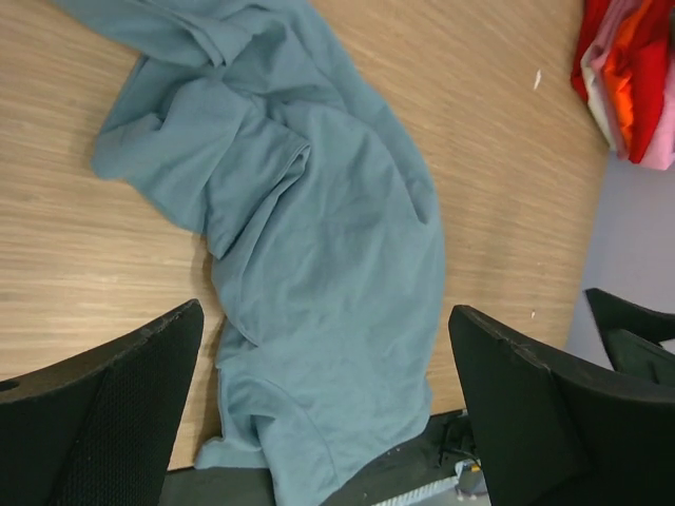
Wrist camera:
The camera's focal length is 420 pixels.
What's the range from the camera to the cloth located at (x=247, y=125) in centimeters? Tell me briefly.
The depth of the cloth located at (x=247, y=125) is 32.9 cm.
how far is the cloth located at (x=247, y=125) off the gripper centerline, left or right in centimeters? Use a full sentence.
The left/right gap between the gripper fingers and the cloth located at (x=247, y=125) measures 6.7 cm left.
